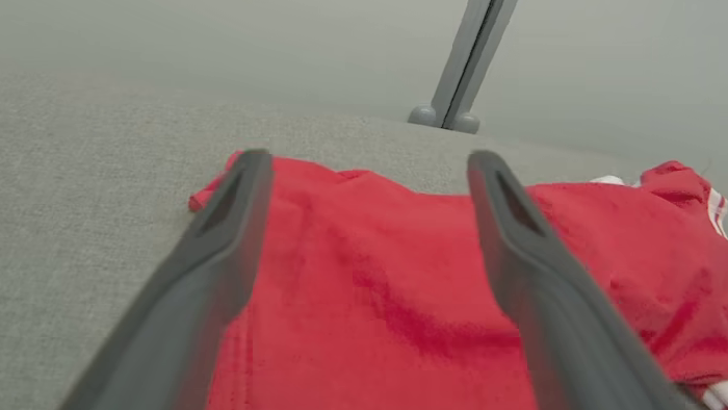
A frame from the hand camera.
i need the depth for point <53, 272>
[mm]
about 235 millimeters
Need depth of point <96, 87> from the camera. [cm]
about 36.9 centimeters
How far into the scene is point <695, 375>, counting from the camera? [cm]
about 24.9 centimeters
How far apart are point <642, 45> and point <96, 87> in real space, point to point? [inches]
about 27.3 inches
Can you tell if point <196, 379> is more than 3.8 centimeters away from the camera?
yes
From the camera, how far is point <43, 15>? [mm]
about 611 millimeters
